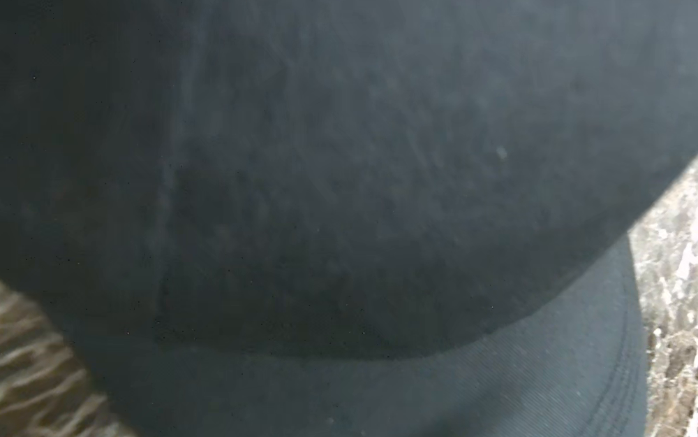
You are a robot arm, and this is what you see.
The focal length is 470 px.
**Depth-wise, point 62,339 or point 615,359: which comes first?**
Going with point 62,339.

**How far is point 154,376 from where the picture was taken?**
The camera is 10.1 centimetres from point 154,376.

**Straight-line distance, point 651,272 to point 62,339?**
22.3 centimetres or so.

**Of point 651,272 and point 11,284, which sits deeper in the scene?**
Point 651,272 is further away.

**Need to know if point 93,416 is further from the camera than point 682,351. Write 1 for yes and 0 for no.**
0

